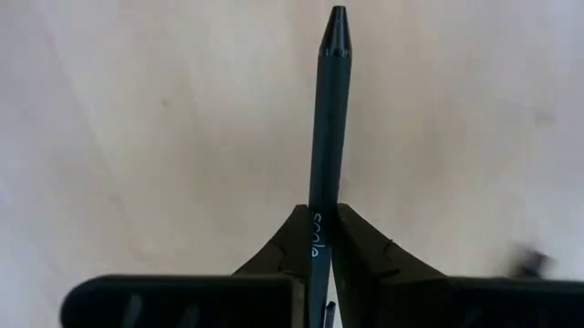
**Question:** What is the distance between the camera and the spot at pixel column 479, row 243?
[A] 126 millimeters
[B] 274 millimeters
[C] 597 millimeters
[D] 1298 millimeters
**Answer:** A

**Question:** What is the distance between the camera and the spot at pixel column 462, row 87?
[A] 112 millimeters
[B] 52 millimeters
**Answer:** A

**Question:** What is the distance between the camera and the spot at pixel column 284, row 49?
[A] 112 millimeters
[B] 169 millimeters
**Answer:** A

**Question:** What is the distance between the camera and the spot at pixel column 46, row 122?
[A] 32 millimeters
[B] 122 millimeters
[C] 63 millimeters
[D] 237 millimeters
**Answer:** B

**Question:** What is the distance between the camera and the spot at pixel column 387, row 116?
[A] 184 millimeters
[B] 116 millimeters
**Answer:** B

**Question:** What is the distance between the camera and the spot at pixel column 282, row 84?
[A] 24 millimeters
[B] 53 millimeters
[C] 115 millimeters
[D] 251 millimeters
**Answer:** C

